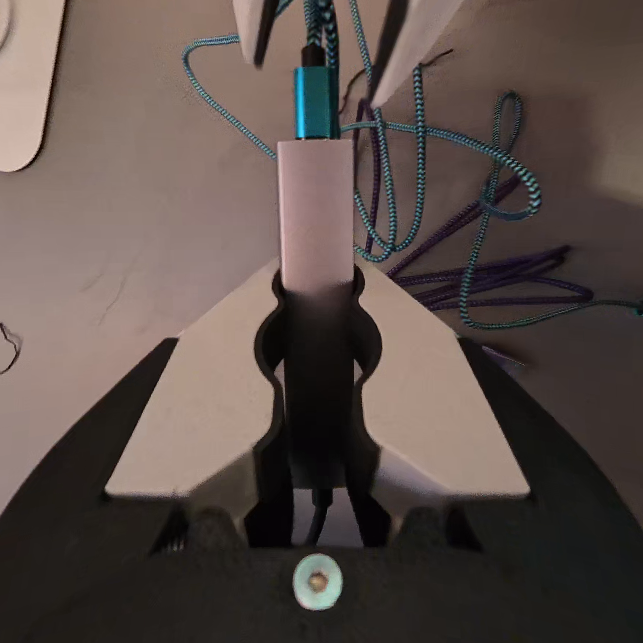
| estimated depth of the point at (555, 510) (centimeters) | 6 |
| camera depth of the point at (444, 293) (centimeters) | 26 |
| est. distance the point at (435, 86) to the point at (74, 380) (centimeters) | 34 |
| the point at (435, 86) observed depth (centimeters) | 25 |
| viewer distance to the point at (74, 380) (centimeters) | 32 |
| the point at (120, 188) depth from viewpoint (centimeters) | 30 |
| the point at (592, 590) depth estimate (centimeters) | 5 |
| sensor-to-point at (386, 418) distance (centimeters) | 8 |
